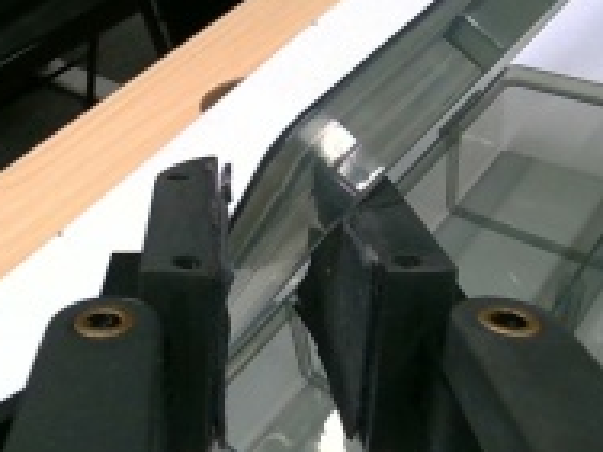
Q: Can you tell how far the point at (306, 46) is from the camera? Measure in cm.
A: Roughly 39.8 cm.
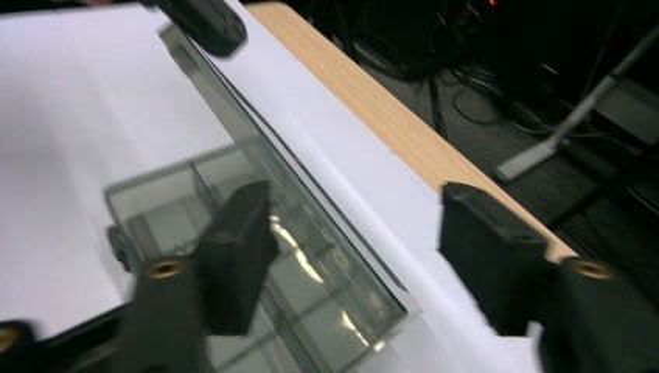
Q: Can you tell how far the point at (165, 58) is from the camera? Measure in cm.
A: Roughly 41.8 cm.
